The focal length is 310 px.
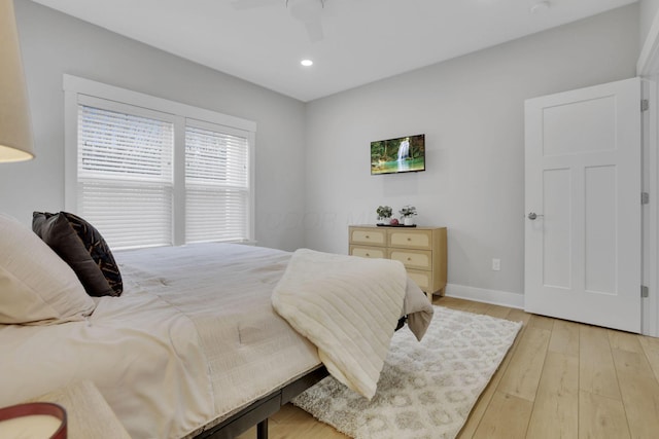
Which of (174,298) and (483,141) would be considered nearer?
(174,298)

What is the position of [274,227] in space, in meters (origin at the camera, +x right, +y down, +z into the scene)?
(-0.80, 0.12, 4.52)

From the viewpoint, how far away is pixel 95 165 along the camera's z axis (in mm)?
2902

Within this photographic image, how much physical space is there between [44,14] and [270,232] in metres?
3.08

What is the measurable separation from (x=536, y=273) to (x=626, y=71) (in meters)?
1.89

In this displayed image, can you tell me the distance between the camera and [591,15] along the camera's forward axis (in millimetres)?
2775

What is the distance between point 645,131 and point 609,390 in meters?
2.05

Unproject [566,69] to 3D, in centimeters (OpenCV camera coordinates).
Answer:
(222, -141, 290)

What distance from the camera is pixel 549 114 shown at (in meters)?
2.86

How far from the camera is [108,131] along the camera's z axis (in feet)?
9.77

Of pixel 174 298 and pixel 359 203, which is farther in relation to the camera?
pixel 359 203

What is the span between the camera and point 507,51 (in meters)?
3.21

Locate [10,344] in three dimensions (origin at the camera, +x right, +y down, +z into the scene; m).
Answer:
(-0.80, 0.32, 0.78)

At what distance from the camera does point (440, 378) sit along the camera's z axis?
5.87 feet

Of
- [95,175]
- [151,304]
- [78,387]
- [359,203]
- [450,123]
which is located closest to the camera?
[78,387]

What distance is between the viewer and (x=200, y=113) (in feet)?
11.8

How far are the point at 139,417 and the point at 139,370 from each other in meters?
0.11

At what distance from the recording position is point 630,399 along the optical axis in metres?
1.63

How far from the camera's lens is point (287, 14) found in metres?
2.73

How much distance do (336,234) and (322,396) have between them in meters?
3.09

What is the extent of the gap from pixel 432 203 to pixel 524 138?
44.1 inches

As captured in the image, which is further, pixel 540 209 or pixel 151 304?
pixel 540 209

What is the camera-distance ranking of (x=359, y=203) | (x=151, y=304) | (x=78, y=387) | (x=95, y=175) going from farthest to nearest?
1. (x=359, y=203)
2. (x=95, y=175)
3. (x=151, y=304)
4. (x=78, y=387)
